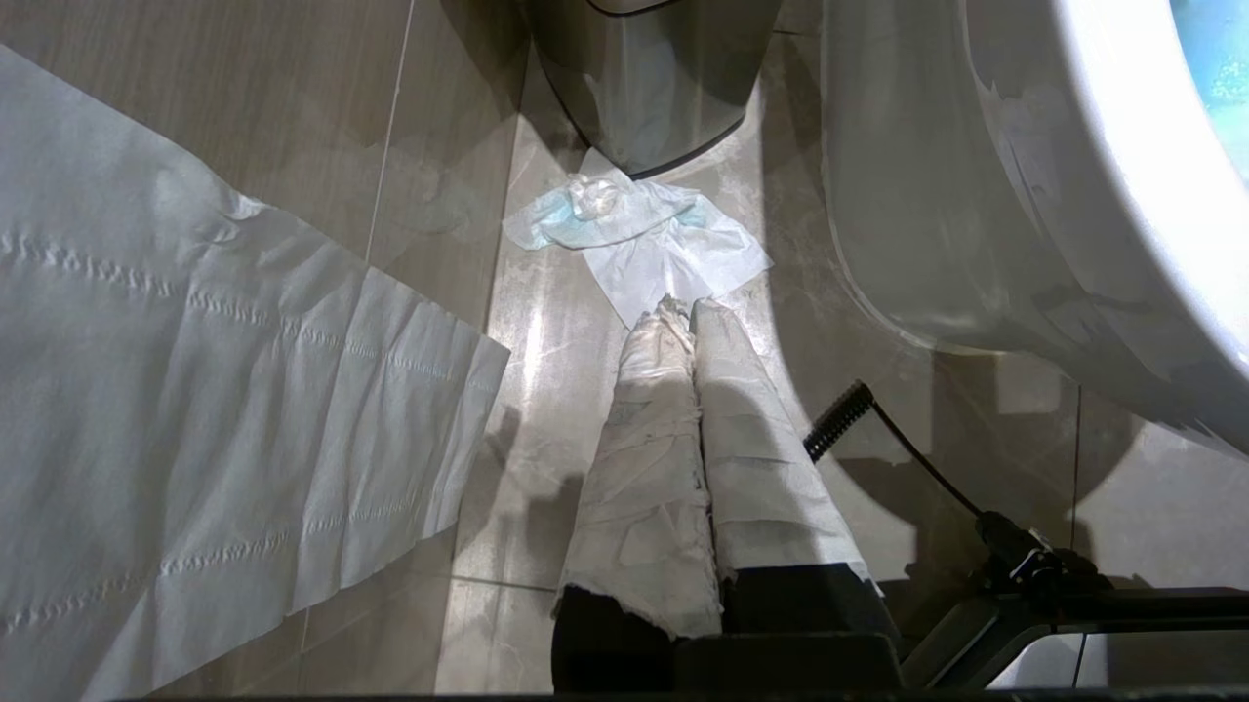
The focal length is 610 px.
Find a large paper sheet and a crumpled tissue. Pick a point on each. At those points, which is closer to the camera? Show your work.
Large paper sheet: pixel (195, 410), depth ≈ 12.5 cm
Crumpled tissue: pixel (633, 235), depth ≈ 65.8 cm
Comparison: 12.5 < 65.8
Closer to the camera: large paper sheet
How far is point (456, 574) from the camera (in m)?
0.64
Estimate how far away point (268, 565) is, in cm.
16.0
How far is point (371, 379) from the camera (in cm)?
20.0
